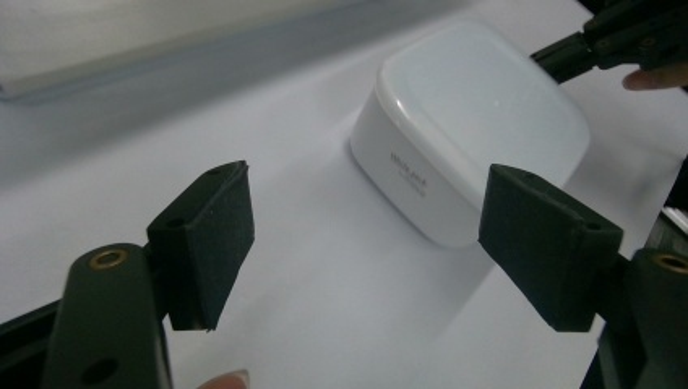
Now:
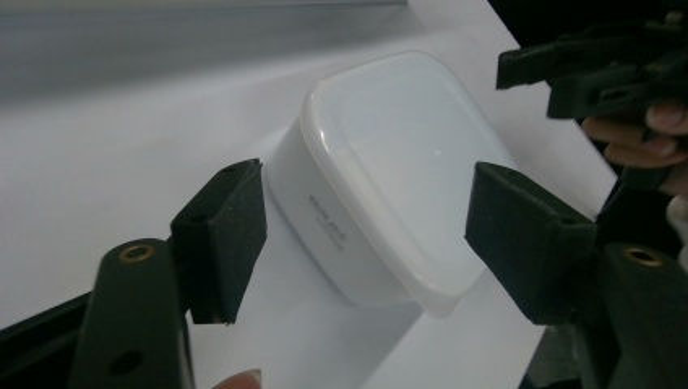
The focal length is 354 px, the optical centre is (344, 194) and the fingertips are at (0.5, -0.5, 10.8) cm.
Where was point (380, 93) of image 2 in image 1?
[440, 62]
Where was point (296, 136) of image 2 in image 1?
[374, 107]
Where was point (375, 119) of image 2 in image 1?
[439, 84]
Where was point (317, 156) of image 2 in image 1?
[395, 119]
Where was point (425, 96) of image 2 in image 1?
[479, 56]
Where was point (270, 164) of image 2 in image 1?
[351, 136]
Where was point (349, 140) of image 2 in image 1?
[420, 103]
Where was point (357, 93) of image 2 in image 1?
[421, 65]
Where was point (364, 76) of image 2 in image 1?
[424, 51]
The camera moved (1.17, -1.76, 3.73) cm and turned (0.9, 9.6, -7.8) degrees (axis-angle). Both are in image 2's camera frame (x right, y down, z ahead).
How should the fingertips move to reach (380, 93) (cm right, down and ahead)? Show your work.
In image 1: (440, 62)
Lens distortion: small, but the point shifts too little to triangulate reliably
Depth by eye ≈ 17.0 cm
Right of the camera = (x - centre x) × depth / focal length = (380 - 344) × 17.0 / 354 = 1.7 cm
Down from the camera = (y - centre y) × depth / focal length = (93 - 194) × 17.0 / 354 = -4.9 cm
Offset = (right, down, depth) - fingertips = (1.7, -4.9, 17.0) - (0.5, -0.5, 10.8) = (1.2, -4.4, 6.2) cm
Between the fingers? no
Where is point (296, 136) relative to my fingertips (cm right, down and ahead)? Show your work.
In image 1: (374, 107)
Lens distortion: small
With the camera's turn undone = (374, 107) rotated by (-0.9, -9.6, 7.8) degrees = (326, 114)
Disparity in x = 326 - 296 = 30 px
Pixels from centre = 326 - 344 = -18 px
Depth = (focal length × move right - pixels from centre × move ahead) / disparity = (354 × 1.17 - (-18) × 3.73) / 30 = (414.18 - (-67.14)) / 30 = 481.32 / 30 = 16.0 cm
Right of the camera = (x - centre x) × depth / focal length = (296 - 344) × 16.0 / 354 = -2.2 cm
Down from the camera = (y - centre y) × depth / focal length = (136 - 194) × 16.0 / 354 = -2.6 cm
Offset = (right, down, depth) - fingertips = (-2.2, -2.6, 16.0) - (0.5, -0.5, 10.8) = (-2.7, -2.1, 5.2) cm
Between the fingers? no
